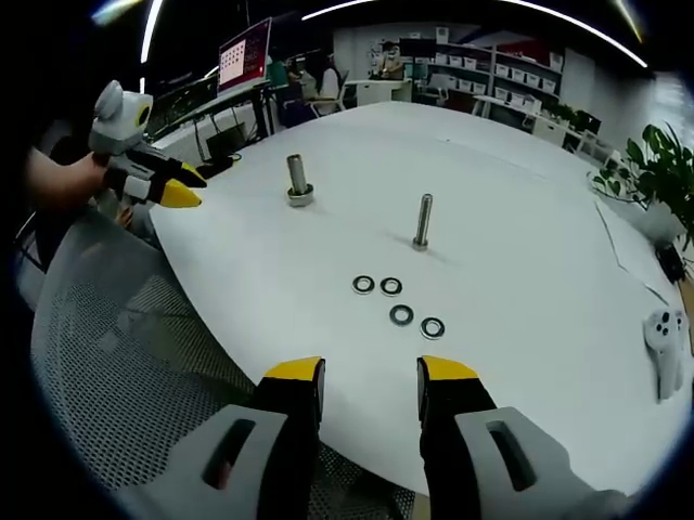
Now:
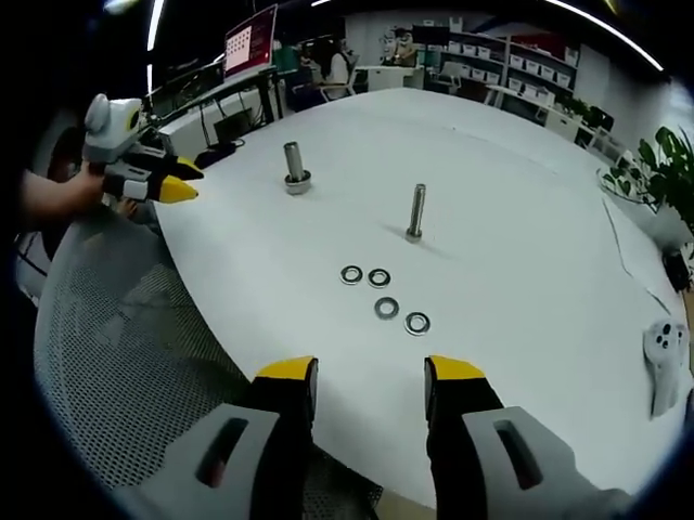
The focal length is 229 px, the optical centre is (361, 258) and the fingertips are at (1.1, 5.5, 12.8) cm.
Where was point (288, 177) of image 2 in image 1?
[291, 189]
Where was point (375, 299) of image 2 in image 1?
[390, 307]
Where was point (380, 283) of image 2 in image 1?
[392, 291]
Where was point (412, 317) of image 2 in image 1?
[427, 323]
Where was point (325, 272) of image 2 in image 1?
[333, 283]
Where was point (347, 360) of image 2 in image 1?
[356, 367]
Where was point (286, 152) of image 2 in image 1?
[289, 164]
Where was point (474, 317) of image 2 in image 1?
[483, 320]
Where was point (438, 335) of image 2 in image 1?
[451, 338]
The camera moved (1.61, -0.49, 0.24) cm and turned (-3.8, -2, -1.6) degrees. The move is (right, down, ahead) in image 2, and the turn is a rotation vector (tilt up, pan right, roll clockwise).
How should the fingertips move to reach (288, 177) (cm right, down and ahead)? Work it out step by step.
Match in image 1: (291, 189)
Lens distortion: too large to triangulate
Depth ≈ 28.9 cm
Right of the camera ≈ -10.0 cm
Down from the camera ≈ -11.2 cm
Offset = (right, down, depth) − fingertips = (-10.0, -11.2, 28.9) − (1.1, 5.5, 12.8) = (-11.1, -16.7, 16.1) cm
Between the fingers? no
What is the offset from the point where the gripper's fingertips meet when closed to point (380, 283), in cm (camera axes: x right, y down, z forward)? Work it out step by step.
Match in image 1: (392, 291)
Lens distortion: small
Without the rotation = (392, 291) rotated by (3.8, 2, 1.6) degrees = (399, 277)
Shift in x = 399 − 380 = 19 px
Pixels from centre = 399 − 361 = 38 px
Depth = (focal length × move right − pixels from centre × move ahead) / shift = (229 × 1.61 − 38 × 0.24) / 19 = (368.69 − 9.12) / 19 = 359.57 / 19 = 18.9 cm
Right of the camera = (x − centre x) × depth / focal length = (380 − 361) × 18.9 / 229 = 1.6 cm
Down from the camera = (y − centre y) × depth / focal length = (283 − 258) × 18.9 / 229 = 2.1 cm
Offset = (right, down, depth) − fingertips = (1.6, 2.1, 18.9) − (1.1, 5.5, 12.8) = (0.5, -3.4, 6.1) cm
Between the fingers? no
